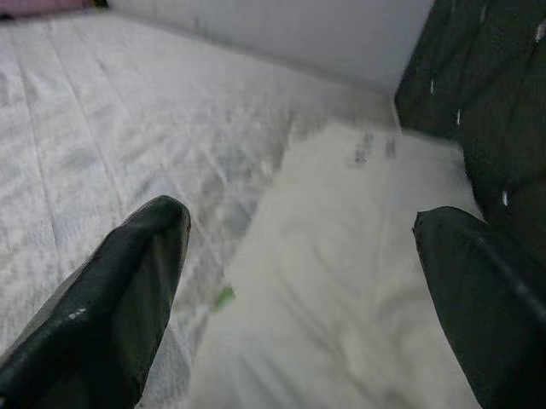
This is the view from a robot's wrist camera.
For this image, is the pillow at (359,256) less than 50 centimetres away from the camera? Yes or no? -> yes
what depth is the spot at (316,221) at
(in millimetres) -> 406 millimetres
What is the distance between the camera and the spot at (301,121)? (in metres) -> 1.003 metres
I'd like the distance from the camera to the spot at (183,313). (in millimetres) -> 445 millimetres
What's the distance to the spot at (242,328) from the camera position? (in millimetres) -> 327 millimetres
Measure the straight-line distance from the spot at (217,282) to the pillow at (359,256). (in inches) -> 9.1 inches
